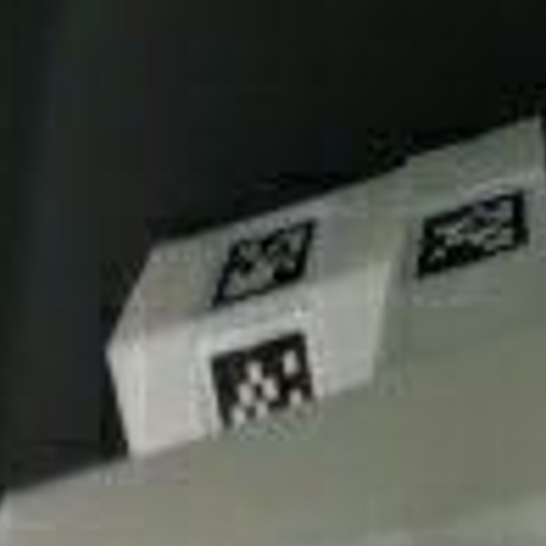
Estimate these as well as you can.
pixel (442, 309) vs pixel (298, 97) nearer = pixel (442, 309)
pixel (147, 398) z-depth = 19 cm
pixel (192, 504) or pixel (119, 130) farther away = pixel (119, 130)
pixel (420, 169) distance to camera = 19 cm
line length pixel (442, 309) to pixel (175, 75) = 7 cm
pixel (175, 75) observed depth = 20 cm
